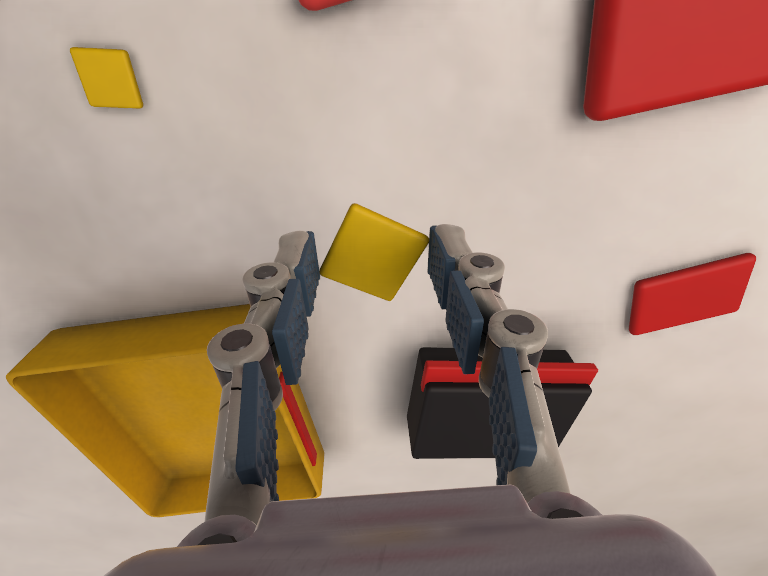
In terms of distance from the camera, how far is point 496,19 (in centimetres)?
19.6

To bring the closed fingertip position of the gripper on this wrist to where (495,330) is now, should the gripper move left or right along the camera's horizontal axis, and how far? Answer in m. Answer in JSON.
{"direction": "right", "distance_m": 0.032}

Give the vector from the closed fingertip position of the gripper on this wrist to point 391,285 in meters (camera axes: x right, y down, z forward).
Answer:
(0.007, 0.004, 0.019)

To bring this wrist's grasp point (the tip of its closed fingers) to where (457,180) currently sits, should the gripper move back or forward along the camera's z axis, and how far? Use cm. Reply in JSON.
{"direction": "forward", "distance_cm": 10.5}

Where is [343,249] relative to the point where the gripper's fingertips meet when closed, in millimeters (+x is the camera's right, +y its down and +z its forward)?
(-13, -10, 8)

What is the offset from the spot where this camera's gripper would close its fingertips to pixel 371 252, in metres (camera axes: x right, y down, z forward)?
(-0.002, -0.009, 0.009)

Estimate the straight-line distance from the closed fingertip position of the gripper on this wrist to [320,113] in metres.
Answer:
0.129

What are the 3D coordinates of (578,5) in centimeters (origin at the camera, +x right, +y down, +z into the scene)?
(10.3, -14.9, 19.5)

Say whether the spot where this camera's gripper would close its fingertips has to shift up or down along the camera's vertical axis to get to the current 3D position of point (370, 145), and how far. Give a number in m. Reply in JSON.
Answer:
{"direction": "up", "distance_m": 0.084}

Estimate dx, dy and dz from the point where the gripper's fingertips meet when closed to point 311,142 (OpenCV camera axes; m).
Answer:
(-0.041, -0.084, 0.086)

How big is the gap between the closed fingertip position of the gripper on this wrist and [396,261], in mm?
16

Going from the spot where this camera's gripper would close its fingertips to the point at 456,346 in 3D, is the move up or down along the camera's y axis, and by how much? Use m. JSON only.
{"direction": "down", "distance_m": 0.023}

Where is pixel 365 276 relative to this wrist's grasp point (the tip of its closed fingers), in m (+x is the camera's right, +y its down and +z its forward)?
(-0.004, 0.000, 0.016)

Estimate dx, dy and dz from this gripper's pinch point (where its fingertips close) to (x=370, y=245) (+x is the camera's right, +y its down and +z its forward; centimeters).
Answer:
(-0.2, -1.2, 0.7)

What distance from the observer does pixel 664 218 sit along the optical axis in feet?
0.888

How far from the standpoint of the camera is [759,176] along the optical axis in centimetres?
25.6

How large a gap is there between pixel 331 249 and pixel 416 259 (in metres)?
0.035

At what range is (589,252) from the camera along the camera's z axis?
28.4 cm

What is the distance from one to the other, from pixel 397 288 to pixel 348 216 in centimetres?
3.9

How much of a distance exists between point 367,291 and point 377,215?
0.035 m
